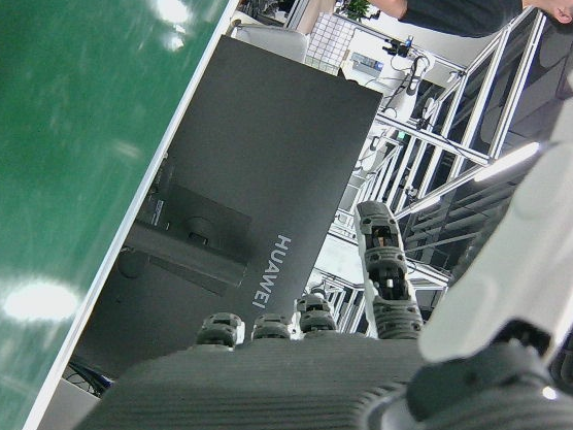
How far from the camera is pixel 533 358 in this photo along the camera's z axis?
0.218 feet

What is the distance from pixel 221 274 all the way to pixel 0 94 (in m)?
0.453

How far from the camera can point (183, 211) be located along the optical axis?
0.658 metres

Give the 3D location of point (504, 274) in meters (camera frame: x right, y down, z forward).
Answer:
(0.033, 0.009, 0.072)

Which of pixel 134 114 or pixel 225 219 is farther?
pixel 225 219

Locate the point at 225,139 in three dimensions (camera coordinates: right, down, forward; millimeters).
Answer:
(-81, -100, 635)

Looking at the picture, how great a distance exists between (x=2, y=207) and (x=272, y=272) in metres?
0.495

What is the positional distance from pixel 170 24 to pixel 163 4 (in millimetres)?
15

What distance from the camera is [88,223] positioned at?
0.754 ft

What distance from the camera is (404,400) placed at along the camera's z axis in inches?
3.05

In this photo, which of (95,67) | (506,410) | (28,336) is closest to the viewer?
(506,410)

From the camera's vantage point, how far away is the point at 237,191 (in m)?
0.639

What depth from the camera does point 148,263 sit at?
0.681 m

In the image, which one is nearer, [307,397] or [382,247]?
[307,397]

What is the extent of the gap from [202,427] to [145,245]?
52.7 cm

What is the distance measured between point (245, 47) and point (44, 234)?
48.2cm

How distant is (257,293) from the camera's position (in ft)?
2.136

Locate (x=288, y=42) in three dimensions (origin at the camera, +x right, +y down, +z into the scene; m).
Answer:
(0.006, -0.720, 2.005)

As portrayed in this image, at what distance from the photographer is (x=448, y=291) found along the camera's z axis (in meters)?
0.079

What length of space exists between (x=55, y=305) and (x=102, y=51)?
12.4 cm

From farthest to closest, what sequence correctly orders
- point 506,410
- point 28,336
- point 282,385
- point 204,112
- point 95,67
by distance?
point 204,112, point 28,336, point 95,67, point 282,385, point 506,410

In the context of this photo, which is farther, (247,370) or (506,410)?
(247,370)

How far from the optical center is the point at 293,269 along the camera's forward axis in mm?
639
